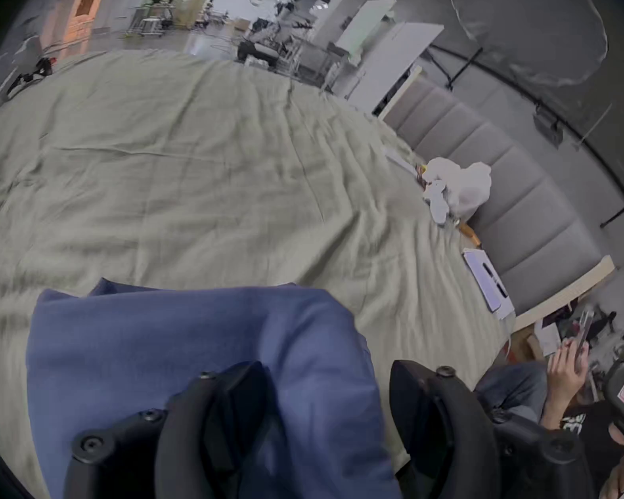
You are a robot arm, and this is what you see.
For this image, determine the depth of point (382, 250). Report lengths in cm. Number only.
30.4
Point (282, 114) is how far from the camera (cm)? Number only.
43.2
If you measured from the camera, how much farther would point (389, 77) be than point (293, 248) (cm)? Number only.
189.3
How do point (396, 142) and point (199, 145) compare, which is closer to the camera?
point (199, 145)
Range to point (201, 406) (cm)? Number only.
5.9
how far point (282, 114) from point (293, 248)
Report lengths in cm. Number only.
36.2
